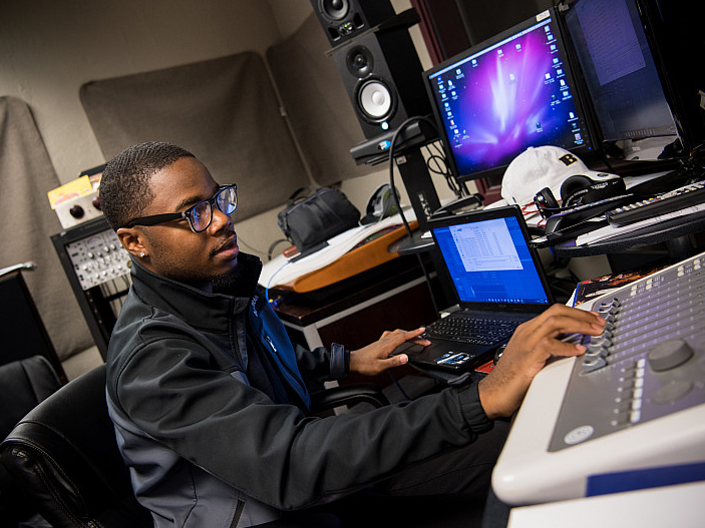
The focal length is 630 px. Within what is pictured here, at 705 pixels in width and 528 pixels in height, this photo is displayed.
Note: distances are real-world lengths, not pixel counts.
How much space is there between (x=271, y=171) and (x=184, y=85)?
0.85 metres

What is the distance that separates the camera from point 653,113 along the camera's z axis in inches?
51.5

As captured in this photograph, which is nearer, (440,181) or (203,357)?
(203,357)

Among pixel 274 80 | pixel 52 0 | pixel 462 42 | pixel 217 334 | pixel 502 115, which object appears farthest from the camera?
pixel 274 80

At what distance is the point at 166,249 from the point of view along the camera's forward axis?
4.00 feet

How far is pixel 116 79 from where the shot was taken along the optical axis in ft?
13.8

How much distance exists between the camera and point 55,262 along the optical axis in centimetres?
393

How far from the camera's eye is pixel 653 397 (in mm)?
482

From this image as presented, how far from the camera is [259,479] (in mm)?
926

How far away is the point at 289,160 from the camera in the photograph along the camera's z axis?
4.79 m

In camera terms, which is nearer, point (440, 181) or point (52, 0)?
point (440, 181)

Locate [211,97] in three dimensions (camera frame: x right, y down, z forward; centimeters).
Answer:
(-101, -118, 449)

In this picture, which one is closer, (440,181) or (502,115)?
(502,115)

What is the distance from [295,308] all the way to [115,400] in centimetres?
119

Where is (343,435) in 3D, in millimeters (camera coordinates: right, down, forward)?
(-13, 246, 910)

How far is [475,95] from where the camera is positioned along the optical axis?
184cm

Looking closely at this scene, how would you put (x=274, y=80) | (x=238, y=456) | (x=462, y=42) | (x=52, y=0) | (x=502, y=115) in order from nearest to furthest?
(x=238, y=456) → (x=502, y=115) → (x=462, y=42) → (x=52, y=0) → (x=274, y=80)

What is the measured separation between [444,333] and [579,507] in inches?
39.6

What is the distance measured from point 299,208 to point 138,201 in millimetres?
1477

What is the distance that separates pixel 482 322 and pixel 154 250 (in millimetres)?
720

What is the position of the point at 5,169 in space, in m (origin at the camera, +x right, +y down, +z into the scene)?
(-2.11, -0.57, 3.83)

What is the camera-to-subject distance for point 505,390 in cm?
80

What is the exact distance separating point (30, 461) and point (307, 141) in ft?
12.5
